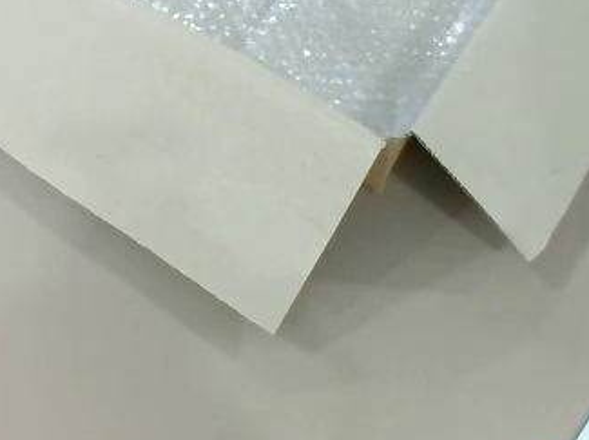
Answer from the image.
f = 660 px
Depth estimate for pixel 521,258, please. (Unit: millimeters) 404 mm
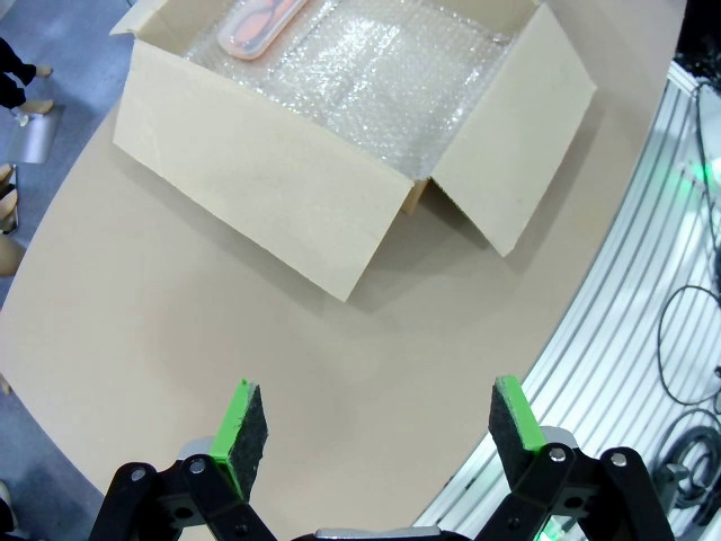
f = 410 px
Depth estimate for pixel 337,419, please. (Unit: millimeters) 395 mm
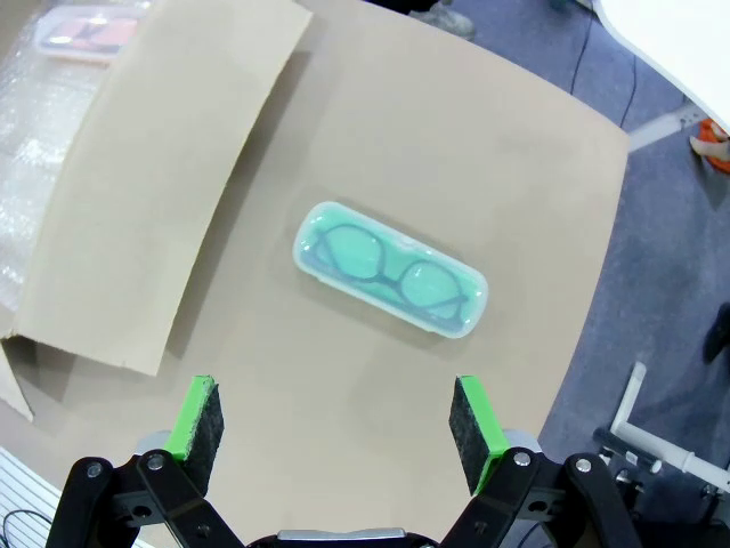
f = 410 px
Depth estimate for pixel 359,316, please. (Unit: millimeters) 348 mm
